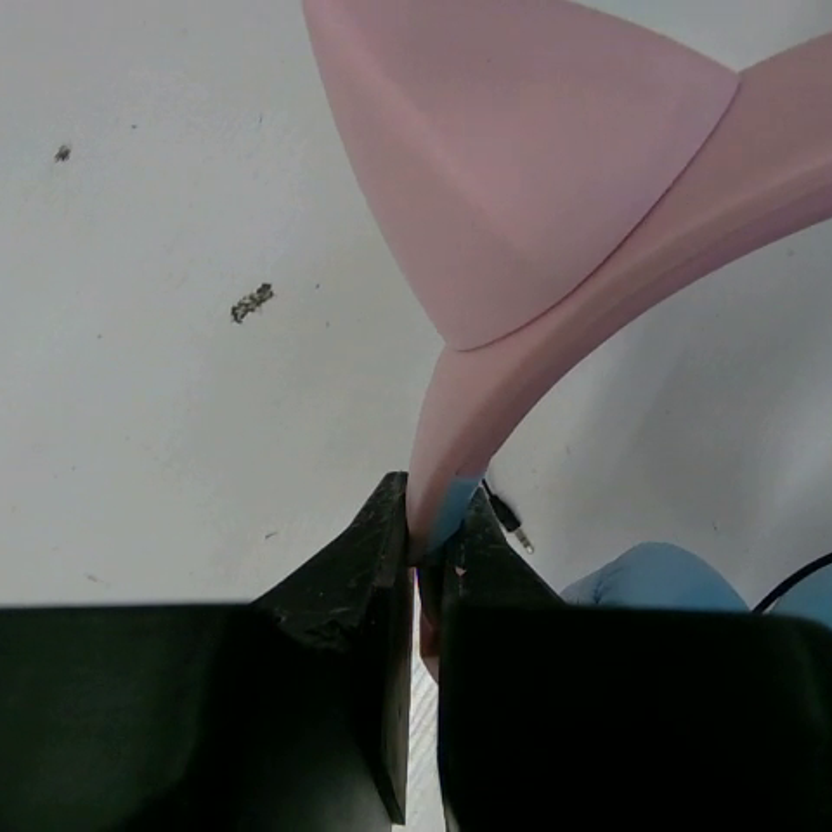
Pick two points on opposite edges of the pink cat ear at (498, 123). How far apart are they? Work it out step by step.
Actual size: about 4.7 cm
Edges: (363, 187), (672, 42)
Size in the image = sqrt((672 - 363)^2 + (187 - 42)^2) = 341 px
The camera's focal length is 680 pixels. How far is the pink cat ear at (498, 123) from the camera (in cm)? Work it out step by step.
Depth = focal length * actual size / size in the image = 680 * 4.7 / 341 = 9.4 cm
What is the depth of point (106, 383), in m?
0.388
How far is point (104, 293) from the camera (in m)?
0.399
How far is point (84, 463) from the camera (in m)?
0.381
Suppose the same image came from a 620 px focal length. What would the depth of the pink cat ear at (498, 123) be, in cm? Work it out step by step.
Depth = focal length * actual size / size in the image = 620 * 4.7 / 341 = 8.5 cm
